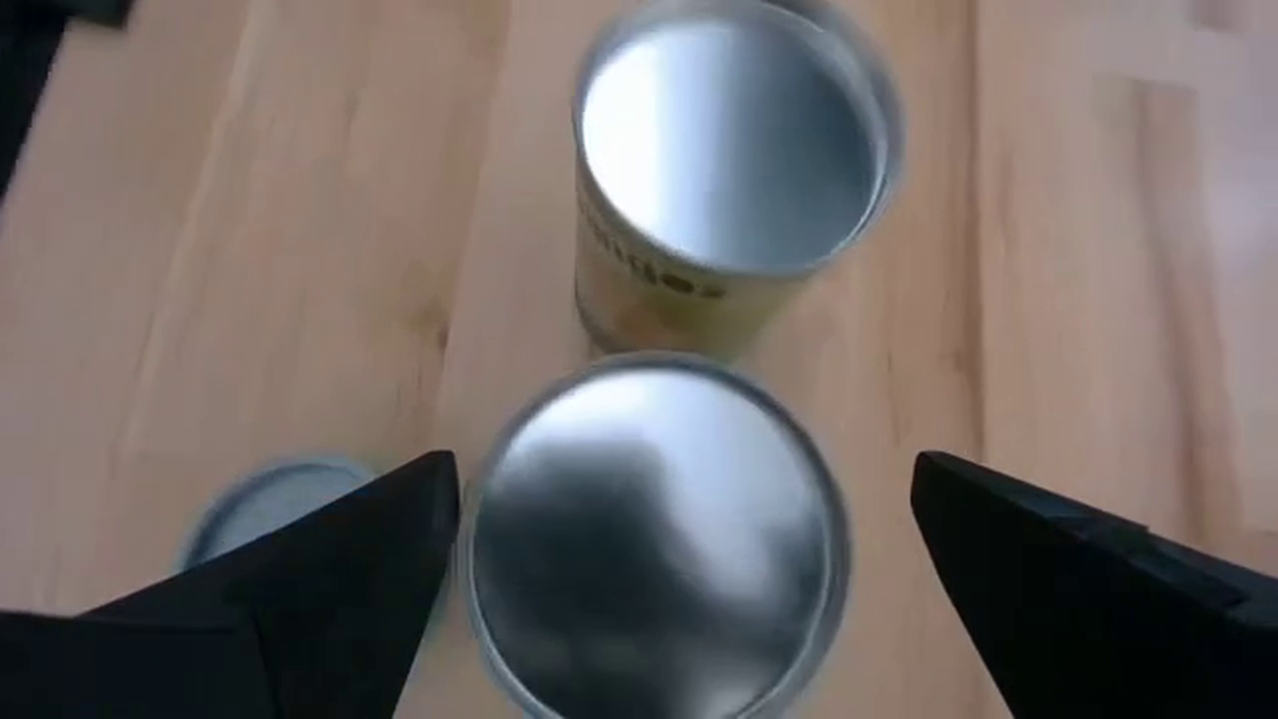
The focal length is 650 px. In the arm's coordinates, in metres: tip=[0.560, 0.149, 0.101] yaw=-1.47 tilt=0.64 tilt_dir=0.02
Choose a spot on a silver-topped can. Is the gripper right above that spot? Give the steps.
Silver-topped can: pixel (657, 526)
Spot straight below the gripper: (694, 477)
Gap right in the image ≈ -0.007 m
Gap up in the image ≈ -0.008 m
Image right, in the arm's axes = (cos(yaw), sin(yaw)) = (cos(-1.47), sin(-1.47)) = (0.101, -0.995)
Image up, in the arm's axes = (-sin(yaw), cos(yaw)) = (0.995, 0.101)
Move = gap right × image right + gap up × image up = -0.007 × (0.101, -0.995) + (-0.008) × (0.995, 0.101) = (-0.009, 0.006) m
New position = tip + move = (0.560, 0.149) + (-0.009, 0.006) = (0.551, 0.155) m
Length of the move = √((-0.009)² + 0.006²) = 0.011 m
Lined up (within 0.02 m)? 0.011 < 0.02, so yes
